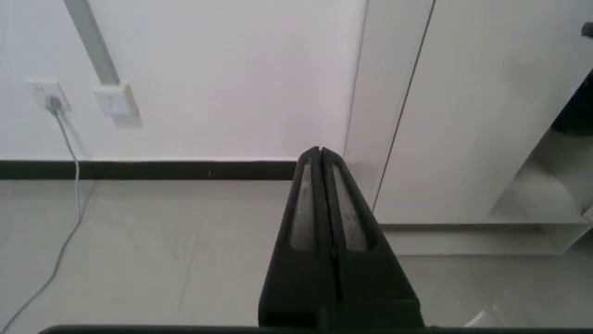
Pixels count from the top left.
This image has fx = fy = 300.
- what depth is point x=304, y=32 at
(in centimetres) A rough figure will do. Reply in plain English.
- I'd say 67 centimetres.
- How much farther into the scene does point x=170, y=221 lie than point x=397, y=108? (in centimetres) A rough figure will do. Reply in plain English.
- Depth difference is 34 centimetres.
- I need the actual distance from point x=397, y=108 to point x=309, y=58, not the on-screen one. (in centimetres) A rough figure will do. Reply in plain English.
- ~31 centimetres
